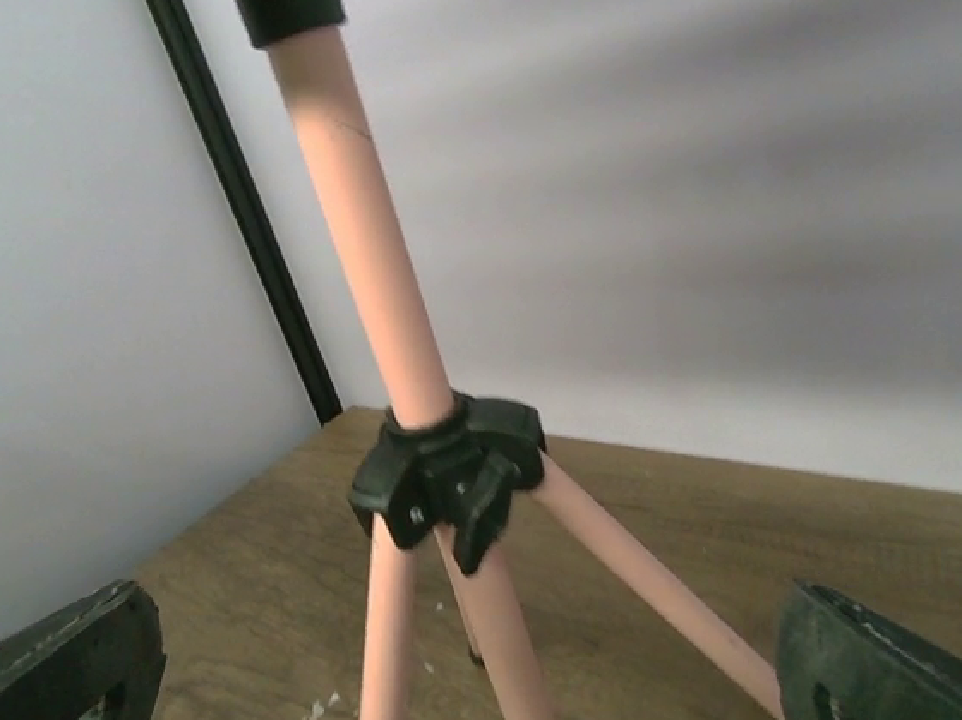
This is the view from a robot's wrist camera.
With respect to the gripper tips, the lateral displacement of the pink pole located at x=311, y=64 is 0.038 m left.
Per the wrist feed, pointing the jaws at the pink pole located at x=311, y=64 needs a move up.
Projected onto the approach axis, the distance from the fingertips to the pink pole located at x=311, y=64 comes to 0.104 m.
